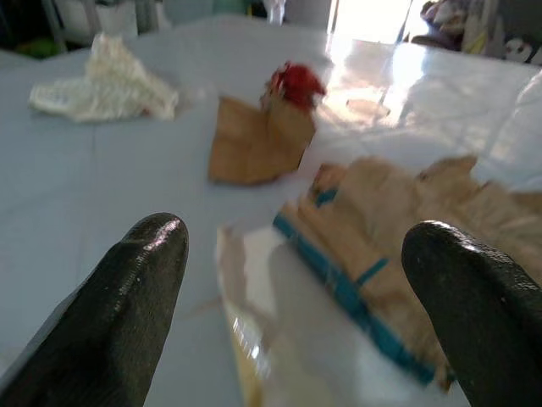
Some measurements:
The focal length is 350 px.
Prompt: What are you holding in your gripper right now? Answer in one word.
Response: Nothing

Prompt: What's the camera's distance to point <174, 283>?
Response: approximately 3.5 inches

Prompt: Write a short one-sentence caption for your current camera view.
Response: A robot gripper reaches over scattered, crumpled litter on a white tabletop.

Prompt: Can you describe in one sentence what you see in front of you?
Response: Crumpled brown paper, a piece of clear and yellowish packaging, a crumpled whitish item and a small red item lie on a shiny white surface, with two dark gripper fingers in the foreground.

